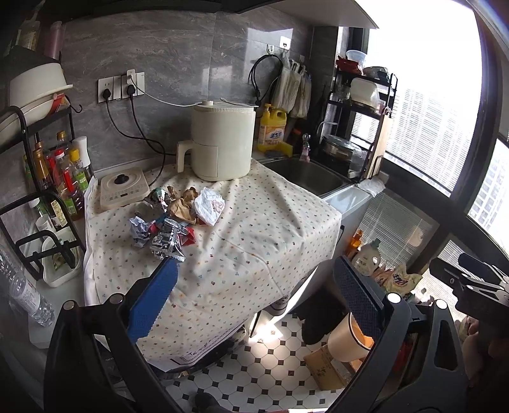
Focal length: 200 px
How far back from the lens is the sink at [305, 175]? 97.2 cm
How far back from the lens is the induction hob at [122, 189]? 52.3 cm
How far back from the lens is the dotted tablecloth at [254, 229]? 49.2 cm
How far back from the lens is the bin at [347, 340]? 49.5 cm
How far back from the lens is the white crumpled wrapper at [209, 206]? 48.4 cm
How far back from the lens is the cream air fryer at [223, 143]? 58.6 cm
